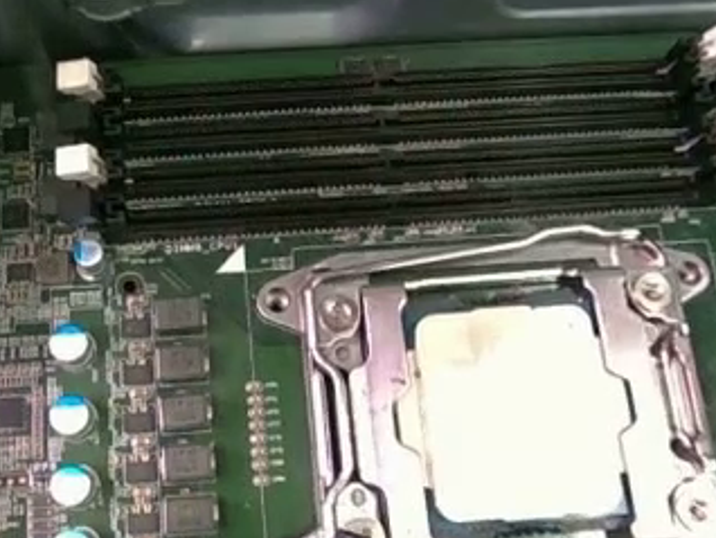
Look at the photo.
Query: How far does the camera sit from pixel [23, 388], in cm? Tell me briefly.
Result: The depth of pixel [23, 388] is 18.7 centimetres.
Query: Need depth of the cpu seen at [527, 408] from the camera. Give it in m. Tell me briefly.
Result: The estimated depth of the cpu seen at [527, 408] from the camera is 0.193 metres.
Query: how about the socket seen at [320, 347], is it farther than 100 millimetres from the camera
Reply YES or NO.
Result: YES
